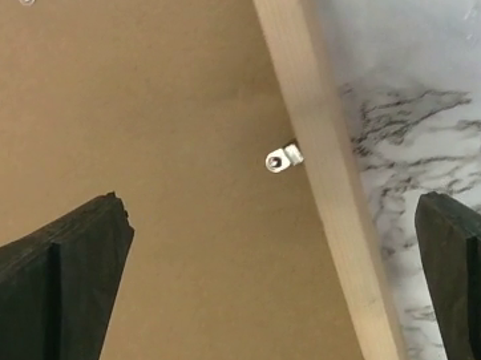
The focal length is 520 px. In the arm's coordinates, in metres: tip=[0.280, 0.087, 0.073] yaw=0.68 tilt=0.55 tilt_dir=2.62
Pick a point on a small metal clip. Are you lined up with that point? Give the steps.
Small metal clip: at (287, 156)
Where the gripper would land: (305, 145)
Error right in the picture ≈ -0.008 m
Error up in the picture ≈ -0.007 m
Picture right, in the arm's axes = (cos(yaw), sin(yaw)) = (cos(0.68), sin(0.68)) = (0.778, 0.629)
Picture up, in the arm's axes = (-sin(yaw), cos(yaw)) = (-0.629, 0.778)
Move = error right × picture right + error up × picture up = -0.008 × (0.778, 0.629) + (-0.007) × (-0.629, 0.778) = (-0.002, -0.010) m
Target = tip + move = (0.280, 0.087) + (-0.002, -0.010) = (0.278, 0.077) m
Distance to move = √((-0.002)² + (-0.010)²) = 0.010 m
Lined up (within 0.02 m)? 0.010 < 0.02, so yes
